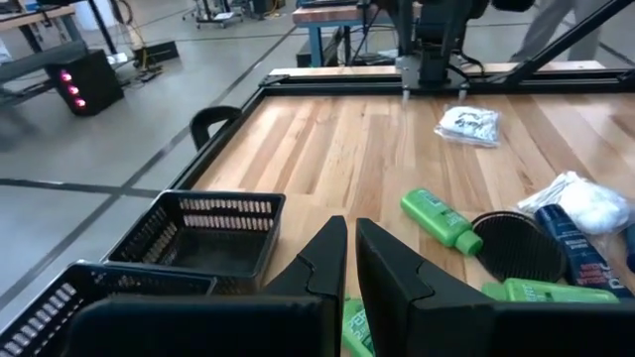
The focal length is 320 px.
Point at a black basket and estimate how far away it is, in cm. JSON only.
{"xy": [205, 233], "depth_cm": 39.7}
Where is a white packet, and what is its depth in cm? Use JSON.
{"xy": [468, 124], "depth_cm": 51.5}
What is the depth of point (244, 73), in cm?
339.6
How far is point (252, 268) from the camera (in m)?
0.35
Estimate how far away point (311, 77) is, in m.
0.76
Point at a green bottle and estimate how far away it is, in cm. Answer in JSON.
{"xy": [446, 224], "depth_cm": 33.9}
